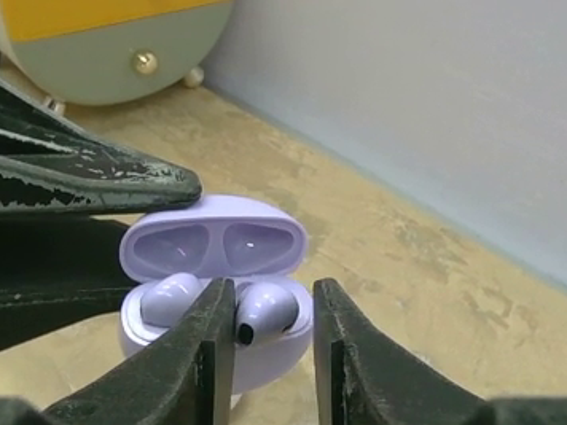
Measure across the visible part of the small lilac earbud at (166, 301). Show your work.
True size ~ 1.5 cm
Edges: (146, 322), (192, 276)
Size in pixels = sqrt((192 - 146)**2 + (322 - 276)**2) = 65 px
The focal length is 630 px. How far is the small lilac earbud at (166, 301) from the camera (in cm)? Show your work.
Distance from the camera = focal length * true size / size in pixels = 630 * 1.5 / 65 = 14.5 cm
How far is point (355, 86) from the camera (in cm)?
57.3
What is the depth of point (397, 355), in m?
0.097
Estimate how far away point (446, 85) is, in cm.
51.9
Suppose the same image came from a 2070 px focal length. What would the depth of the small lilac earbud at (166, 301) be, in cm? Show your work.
Distance from the camera = focal length * true size / size in pixels = 2070 * 1.5 / 65 = 47.8 cm
